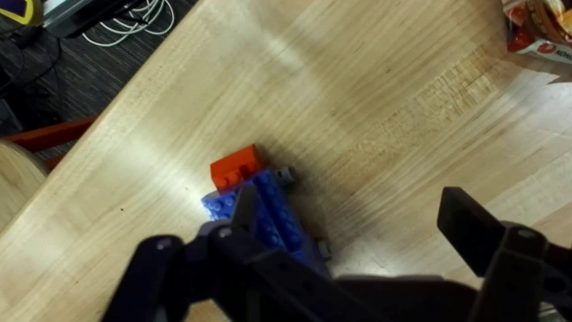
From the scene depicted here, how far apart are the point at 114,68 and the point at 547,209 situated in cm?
144.4

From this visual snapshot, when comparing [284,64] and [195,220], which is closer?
[284,64]

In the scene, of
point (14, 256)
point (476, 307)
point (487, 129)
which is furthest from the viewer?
point (14, 256)

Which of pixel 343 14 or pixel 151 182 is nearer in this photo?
pixel 343 14

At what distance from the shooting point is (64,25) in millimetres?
352

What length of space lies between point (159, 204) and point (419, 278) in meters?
0.199

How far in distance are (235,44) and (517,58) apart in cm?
15.8

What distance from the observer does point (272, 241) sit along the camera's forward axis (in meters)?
0.189

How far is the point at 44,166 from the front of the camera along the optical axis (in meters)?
0.672

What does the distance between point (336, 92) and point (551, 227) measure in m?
0.148

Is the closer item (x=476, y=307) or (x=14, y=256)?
(x=476, y=307)

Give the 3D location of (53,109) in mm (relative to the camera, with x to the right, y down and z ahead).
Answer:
(-973, -216, 1409)

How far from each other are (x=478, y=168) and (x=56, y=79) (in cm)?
161.1

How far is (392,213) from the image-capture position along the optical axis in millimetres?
212

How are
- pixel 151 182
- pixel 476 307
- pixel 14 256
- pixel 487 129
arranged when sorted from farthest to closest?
pixel 14 256
pixel 151 182
pixel 487 129
pixel 476 307

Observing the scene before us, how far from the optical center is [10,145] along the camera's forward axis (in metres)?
0.665

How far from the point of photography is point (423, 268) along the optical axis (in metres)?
0.217

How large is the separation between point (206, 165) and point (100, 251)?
122mm

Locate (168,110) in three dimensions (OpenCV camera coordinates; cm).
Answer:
(-7.9, -3.4, 22.6)

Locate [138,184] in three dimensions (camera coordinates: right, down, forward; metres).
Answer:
(-0.108, 0.017, 0.245)

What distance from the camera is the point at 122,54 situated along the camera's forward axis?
1.292 m

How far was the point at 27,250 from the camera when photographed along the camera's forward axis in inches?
11.12

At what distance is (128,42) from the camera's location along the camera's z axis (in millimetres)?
1275
